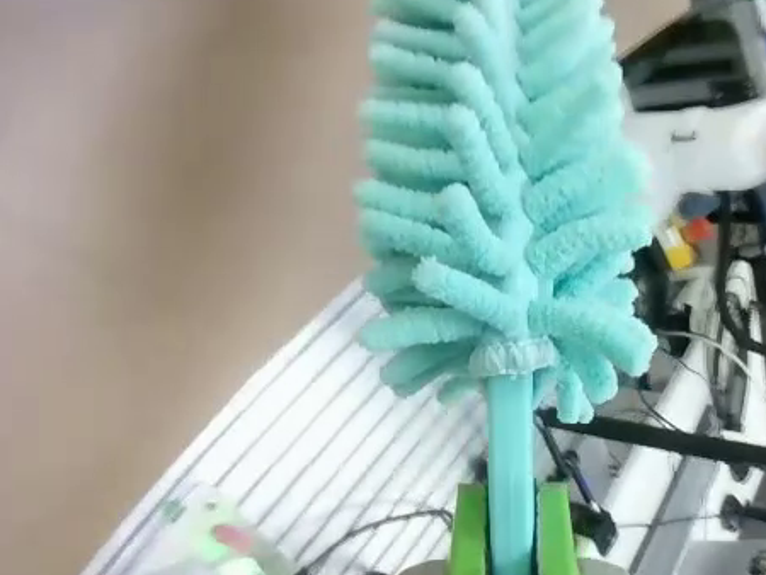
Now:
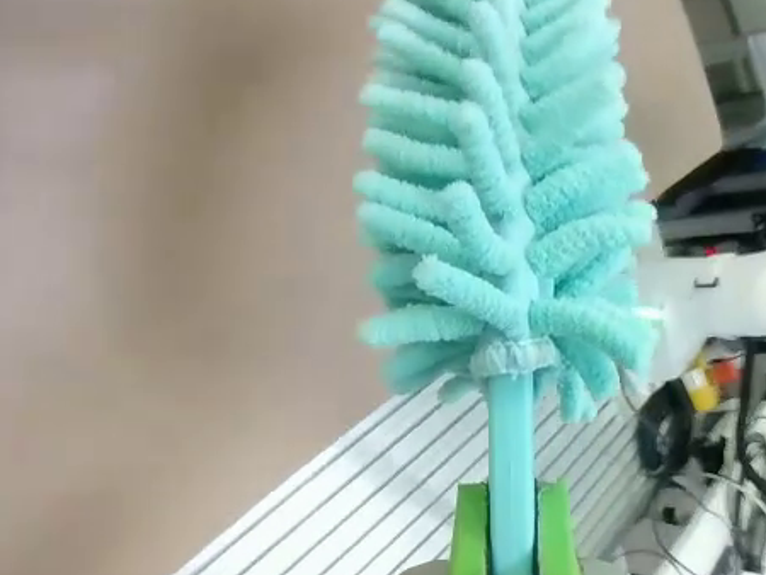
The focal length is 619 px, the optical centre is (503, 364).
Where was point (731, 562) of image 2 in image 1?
[712, 420]
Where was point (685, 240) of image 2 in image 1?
[643, 108]
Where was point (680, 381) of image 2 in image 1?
[655, 242]
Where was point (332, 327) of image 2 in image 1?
[328, 179]
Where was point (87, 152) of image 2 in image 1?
[63, 15]
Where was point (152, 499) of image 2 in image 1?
[154, 377]
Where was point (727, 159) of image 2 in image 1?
[676, 31]
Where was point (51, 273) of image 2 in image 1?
[31, 144]
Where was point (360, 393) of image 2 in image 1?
[360, 247]
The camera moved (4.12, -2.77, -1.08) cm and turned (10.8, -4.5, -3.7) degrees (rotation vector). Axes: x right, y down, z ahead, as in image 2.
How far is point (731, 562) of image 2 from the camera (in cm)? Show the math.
In image 1: (712, 420)
Lens distortion: too large to triangulate
Estimated depth ≈ 100.2 cm
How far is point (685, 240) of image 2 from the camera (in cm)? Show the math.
In image 1: (643, 108)
Lens distortion: too large to triangulate
Estimated depth ≈ 200.8 cm
